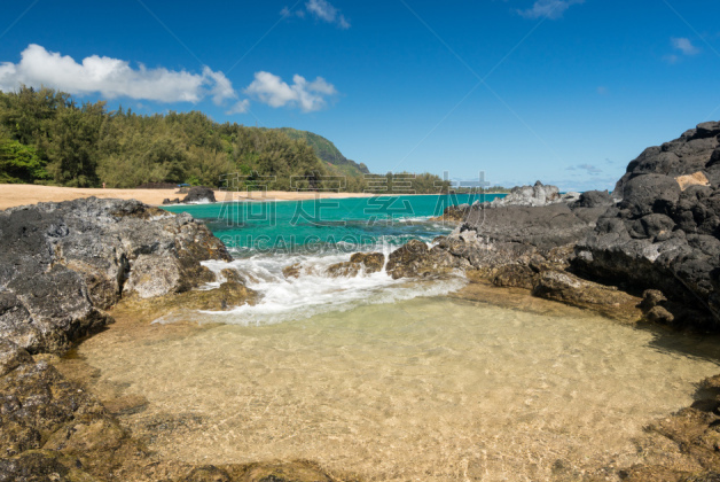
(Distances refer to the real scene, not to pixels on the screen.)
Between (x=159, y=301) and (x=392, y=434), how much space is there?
6.10 metres

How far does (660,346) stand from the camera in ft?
21.2

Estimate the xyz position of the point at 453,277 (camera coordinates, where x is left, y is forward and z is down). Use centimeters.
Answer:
(-255, 1123, 96)

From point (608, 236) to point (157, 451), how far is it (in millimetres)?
9770

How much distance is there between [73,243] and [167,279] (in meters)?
1.88

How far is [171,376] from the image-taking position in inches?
205

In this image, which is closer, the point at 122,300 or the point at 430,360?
the point at 430,360

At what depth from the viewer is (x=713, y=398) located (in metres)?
4.77

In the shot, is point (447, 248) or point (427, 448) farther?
point (447, 248)

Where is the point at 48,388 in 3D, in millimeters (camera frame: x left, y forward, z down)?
(3315, 4379, 1557)

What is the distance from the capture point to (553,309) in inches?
333

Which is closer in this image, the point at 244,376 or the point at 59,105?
the point at 244,376

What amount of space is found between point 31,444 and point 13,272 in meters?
4.00

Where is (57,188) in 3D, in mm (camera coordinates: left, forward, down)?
(25169, 33197, -4391)

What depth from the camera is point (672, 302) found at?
769 centimetres

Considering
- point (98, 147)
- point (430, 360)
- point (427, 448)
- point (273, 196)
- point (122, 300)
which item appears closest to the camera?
point (427, 448)

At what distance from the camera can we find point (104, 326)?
6984 millimetres

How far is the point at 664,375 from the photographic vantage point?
542 cm

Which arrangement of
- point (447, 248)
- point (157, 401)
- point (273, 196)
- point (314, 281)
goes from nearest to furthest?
point (157, 401)
point (314, 281)
point (447, 248)
point (273, 196)

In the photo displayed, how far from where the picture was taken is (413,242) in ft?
41.0

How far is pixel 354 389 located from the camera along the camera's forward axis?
4965 millimetres

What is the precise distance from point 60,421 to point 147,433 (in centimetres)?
88

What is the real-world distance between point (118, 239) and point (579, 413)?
9.31 m
